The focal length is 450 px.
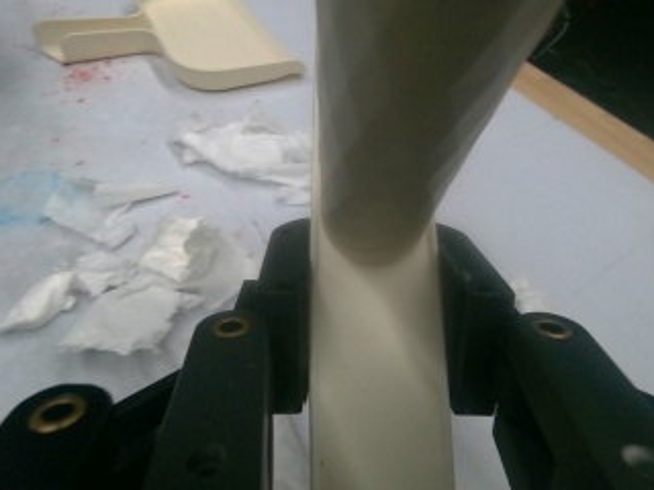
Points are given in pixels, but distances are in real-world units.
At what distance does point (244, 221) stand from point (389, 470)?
0.670 feet

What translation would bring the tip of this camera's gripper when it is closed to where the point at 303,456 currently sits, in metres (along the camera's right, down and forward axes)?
(-0.019, 0.081, 0.072)

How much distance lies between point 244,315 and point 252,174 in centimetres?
22.0

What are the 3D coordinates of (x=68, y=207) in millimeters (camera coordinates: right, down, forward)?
(-148, -22, 252)

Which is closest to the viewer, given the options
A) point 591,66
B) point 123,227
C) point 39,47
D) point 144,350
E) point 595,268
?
point 144,350

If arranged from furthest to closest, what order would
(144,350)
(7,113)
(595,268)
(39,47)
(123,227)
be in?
(39,47)
(7,113)
(595,268)
(123,227)
(144,350)

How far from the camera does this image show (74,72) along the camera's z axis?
0.335m

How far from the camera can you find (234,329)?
7.4 centimetres

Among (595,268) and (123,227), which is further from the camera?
(595,268)

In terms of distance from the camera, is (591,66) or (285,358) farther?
(591,66)

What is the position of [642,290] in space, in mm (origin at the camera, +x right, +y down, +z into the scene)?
(192, 28, 268)

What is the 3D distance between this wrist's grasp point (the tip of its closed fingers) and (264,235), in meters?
0.152

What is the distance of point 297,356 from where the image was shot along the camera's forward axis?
7.9 cm

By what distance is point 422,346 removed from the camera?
0.083 metres

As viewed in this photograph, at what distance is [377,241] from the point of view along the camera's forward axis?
3.66 inches

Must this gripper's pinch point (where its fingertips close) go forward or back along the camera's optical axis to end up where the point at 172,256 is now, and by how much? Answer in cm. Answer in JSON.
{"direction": "forward", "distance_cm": 10.4}

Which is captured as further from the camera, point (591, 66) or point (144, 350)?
point (591, 66)

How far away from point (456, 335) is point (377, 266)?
0.070ft

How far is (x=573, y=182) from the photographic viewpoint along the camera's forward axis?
0.328m

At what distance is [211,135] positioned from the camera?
11.67 inches

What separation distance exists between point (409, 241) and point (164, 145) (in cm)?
24.5

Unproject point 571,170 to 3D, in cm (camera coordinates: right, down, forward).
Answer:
(18.7, -5.7, 33.7)

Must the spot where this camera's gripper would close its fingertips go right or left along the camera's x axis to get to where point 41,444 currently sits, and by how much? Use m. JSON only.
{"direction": "left", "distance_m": 0.043}

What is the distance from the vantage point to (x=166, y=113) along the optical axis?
317 millimetres

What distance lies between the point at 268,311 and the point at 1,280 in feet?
0.673

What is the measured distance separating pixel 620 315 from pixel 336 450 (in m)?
0.246

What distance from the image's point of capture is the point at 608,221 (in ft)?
0.999
